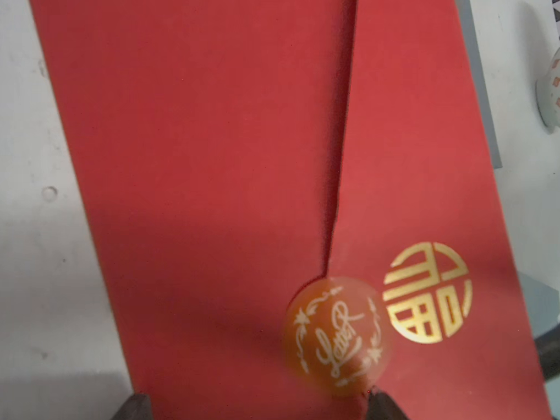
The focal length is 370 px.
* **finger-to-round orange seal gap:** 2.9 cm
